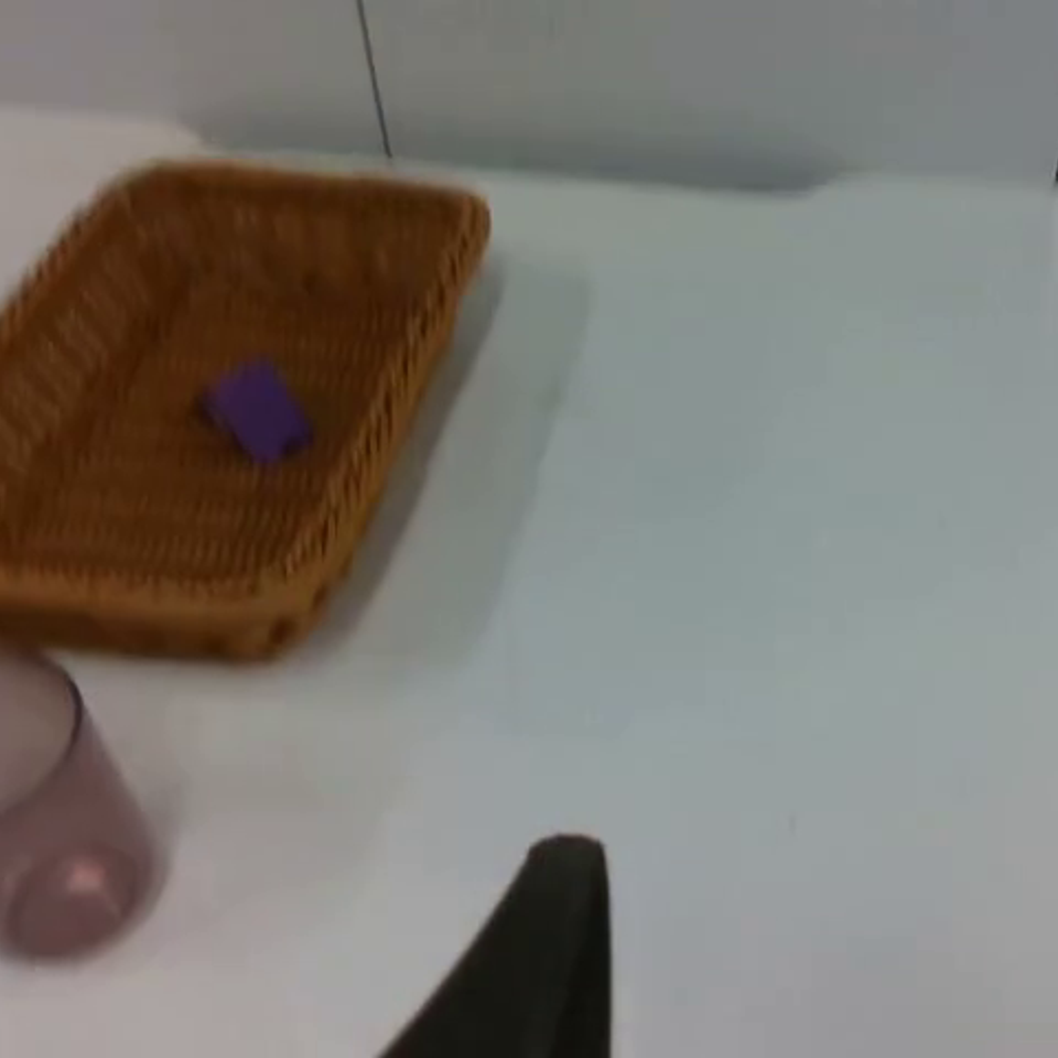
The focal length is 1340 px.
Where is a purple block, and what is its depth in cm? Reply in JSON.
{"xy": [254, 411], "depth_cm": 61.6}
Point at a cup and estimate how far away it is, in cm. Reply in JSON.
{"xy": [31, 805], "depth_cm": 40.5}
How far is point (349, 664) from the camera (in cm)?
54.3
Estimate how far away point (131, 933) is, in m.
0.461
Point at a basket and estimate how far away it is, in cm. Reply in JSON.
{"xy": [188, 607], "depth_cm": 50.0}
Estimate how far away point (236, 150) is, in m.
0.859
